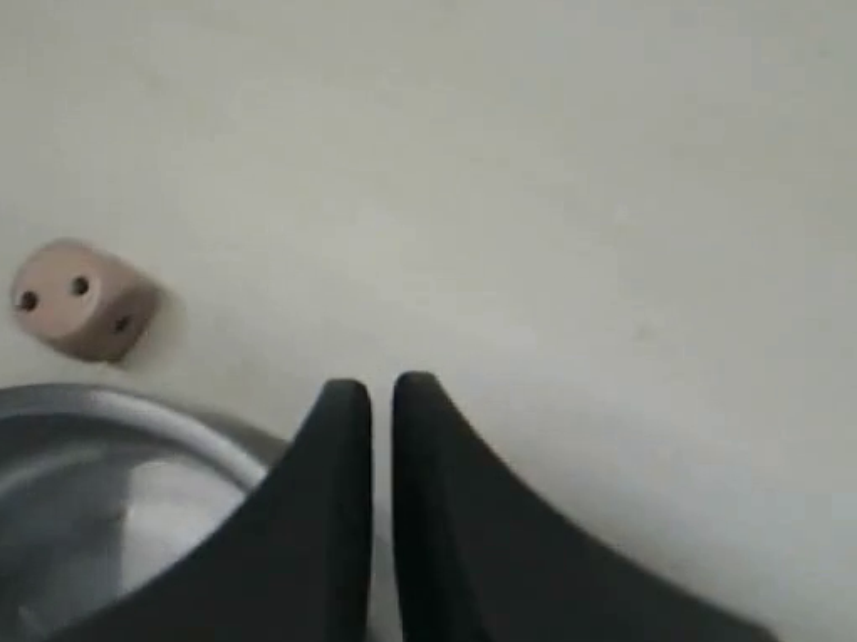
is the die over 82 mm wide
(yes/no)

no

Give the depth of the die relative to the camera. Measure in mm. Leave out the unit.

230

